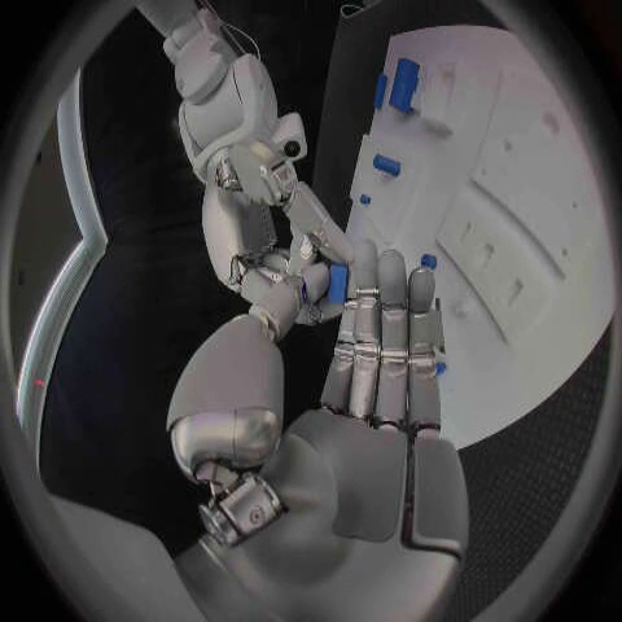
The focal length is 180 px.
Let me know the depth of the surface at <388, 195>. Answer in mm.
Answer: Roughly 215 millimeters.
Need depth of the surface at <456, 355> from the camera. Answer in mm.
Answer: Roughly 142 millimeters.
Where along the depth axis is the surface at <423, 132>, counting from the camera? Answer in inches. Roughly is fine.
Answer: Roughly 6 inches.
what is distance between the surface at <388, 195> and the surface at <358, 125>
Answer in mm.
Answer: Roughly 184 millimeters.
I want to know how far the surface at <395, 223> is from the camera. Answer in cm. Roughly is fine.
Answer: Roughly 21 centimeters.
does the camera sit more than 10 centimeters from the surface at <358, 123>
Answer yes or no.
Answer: Yes.
